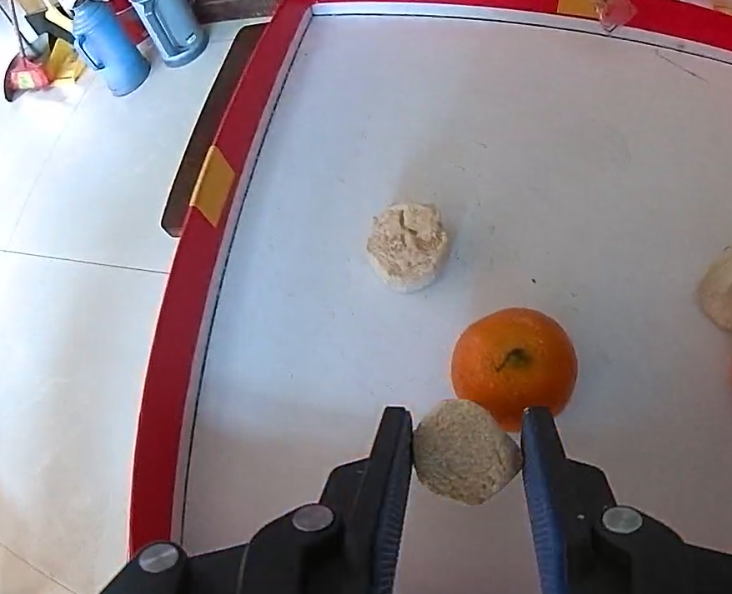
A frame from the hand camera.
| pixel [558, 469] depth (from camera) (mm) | 88 |
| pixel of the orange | [513, 364] |
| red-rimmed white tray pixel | [234, 147] |
